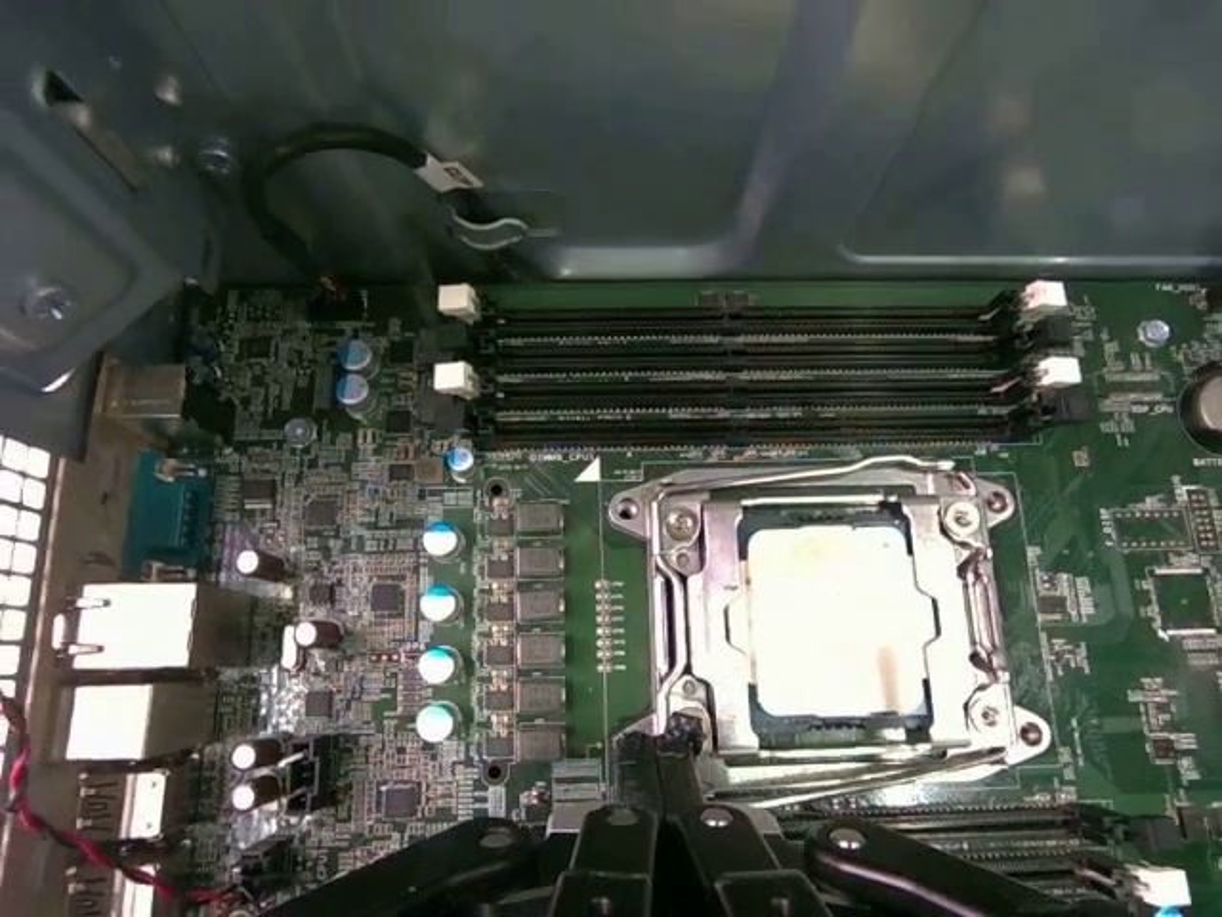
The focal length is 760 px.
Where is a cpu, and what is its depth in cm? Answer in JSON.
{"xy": [841, 619], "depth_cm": 17.6}
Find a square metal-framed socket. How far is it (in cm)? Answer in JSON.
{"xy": [993, 633], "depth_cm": 17.9}
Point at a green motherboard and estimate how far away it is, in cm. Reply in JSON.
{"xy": [384, 575], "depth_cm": 18.3}
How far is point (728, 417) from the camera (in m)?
0.194
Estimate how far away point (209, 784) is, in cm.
17.0
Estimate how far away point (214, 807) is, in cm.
16.9
